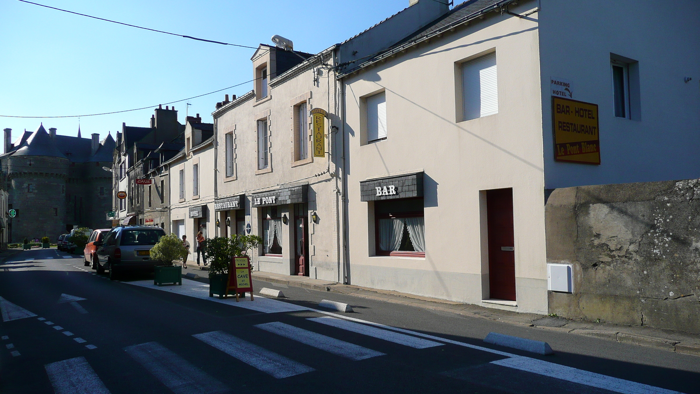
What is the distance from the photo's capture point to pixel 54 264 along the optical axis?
1015 inches

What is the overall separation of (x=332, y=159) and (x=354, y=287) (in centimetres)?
391

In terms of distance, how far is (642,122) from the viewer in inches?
450

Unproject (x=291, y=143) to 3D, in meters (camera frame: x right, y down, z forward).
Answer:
(-2.03, -1.86, 17.55)

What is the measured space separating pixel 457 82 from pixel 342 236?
571 cm

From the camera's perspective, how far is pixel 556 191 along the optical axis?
9180mm

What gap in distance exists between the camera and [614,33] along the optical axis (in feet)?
36.1

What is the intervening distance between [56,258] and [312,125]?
1012 inches

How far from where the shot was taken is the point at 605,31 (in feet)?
35.5

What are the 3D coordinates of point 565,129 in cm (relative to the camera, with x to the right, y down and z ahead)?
(418, -130, 980)

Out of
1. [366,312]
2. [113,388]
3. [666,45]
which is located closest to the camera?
[113,388]

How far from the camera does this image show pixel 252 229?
66.6 ft

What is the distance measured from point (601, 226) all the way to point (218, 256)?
7.82 meters

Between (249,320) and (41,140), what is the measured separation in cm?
7877

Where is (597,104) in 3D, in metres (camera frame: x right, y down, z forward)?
(5.14, -1.92, 10.52)

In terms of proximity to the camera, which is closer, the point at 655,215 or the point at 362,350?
the point at 362,350

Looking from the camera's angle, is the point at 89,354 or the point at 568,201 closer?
the point at 89,354

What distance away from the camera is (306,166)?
1677 cm

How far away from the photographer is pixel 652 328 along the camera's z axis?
7.70 m

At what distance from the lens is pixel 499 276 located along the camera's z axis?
34.9 feet

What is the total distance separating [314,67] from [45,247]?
58.0 meters

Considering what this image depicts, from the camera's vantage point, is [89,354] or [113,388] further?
[89,354]

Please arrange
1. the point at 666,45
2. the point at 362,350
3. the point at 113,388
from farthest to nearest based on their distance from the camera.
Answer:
1. the point at 666,45
2. the point at 362,350
3. the point at 113,388
